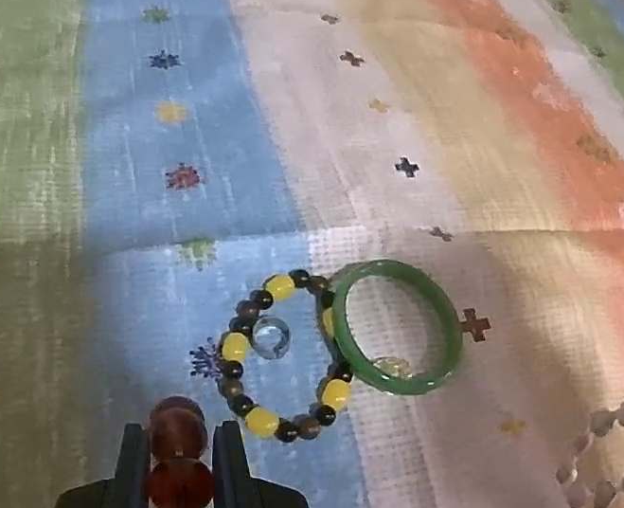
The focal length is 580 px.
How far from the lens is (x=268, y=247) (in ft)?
1.015

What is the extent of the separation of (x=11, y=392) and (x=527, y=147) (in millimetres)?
383

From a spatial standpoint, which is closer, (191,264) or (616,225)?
(191,264)

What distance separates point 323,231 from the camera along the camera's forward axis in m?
0.322

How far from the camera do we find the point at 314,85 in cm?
40.6

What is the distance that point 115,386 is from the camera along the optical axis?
0.811 feet

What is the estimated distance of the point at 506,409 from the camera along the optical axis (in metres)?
0.283

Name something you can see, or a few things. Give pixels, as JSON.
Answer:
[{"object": "green bangle", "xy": [397, 326]}, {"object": "clear ring", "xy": [272, 336]}]

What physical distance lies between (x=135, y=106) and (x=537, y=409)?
301 millimetres

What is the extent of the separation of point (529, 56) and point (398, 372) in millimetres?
384

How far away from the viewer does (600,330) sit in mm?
330

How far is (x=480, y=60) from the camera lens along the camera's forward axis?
0.484m

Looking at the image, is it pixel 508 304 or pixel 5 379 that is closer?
pixel 5 379

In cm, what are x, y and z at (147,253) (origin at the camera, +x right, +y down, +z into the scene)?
(-8.5, -0.1, 29.3)

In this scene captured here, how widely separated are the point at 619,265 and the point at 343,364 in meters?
0.228

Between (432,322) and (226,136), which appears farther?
(226,136)

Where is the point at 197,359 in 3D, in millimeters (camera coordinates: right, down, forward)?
(-53, 49, 265)

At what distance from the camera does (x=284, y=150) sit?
0.359 meters
